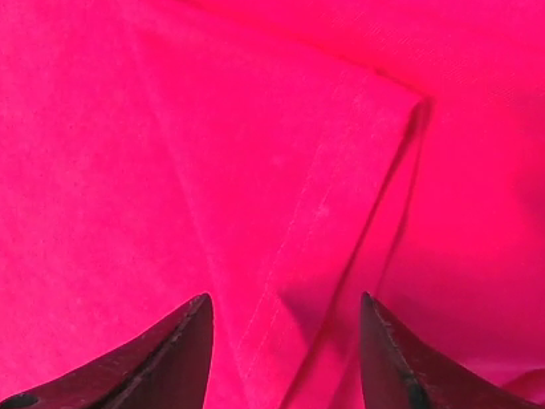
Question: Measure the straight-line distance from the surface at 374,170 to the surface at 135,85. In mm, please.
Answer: Straight line: 83 mm.

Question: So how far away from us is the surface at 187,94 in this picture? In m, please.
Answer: About 0.167 m.

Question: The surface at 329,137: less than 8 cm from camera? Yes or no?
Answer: No.

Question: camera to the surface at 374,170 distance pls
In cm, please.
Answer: Close to 14.9 cm.

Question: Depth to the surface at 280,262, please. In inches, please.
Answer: About 6.8 in from the camera.

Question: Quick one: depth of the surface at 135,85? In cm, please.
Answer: The depth is 17.5 cm.

